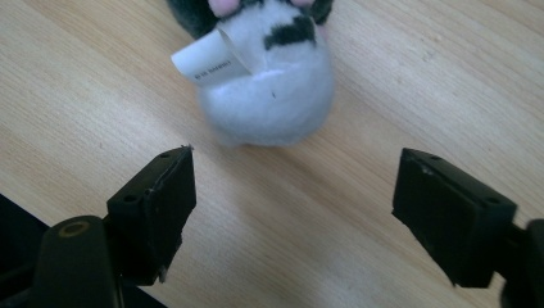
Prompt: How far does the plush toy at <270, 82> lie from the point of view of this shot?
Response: 87 mm

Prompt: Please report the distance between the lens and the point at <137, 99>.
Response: 141 mm

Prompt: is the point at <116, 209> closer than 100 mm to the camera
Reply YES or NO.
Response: YES

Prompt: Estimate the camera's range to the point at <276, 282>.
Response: 143 mm

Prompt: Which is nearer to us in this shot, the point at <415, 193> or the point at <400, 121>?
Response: The point at <415, 193>

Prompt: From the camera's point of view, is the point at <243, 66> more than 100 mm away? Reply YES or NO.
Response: NO

